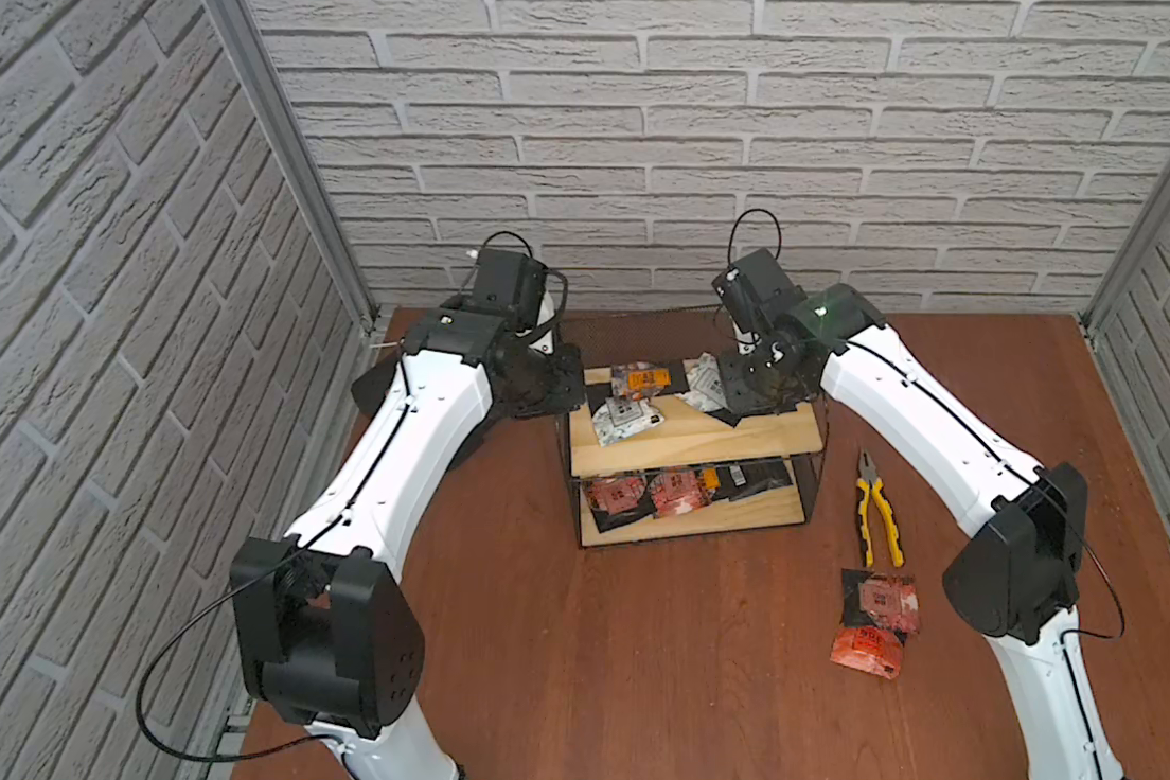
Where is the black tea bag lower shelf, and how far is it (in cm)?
(737, 479), 101.0 cm
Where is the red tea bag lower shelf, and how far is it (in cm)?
(608, 494), 99.4 cm
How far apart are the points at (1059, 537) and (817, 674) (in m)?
0.375
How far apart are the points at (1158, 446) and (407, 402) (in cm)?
105.5
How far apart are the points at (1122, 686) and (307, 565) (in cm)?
85.2
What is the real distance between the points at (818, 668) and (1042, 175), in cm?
73.5
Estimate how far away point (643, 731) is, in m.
0.833
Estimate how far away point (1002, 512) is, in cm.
54.9
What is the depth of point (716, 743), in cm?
83.0
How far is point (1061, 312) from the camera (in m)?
1.254
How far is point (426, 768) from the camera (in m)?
0.617
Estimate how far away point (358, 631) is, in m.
0.450
